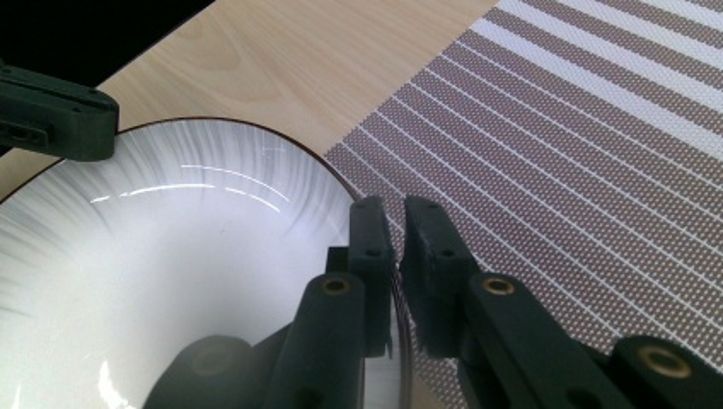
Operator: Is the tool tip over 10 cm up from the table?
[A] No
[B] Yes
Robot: [A]
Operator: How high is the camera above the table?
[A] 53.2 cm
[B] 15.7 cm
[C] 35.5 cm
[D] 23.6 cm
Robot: [B]
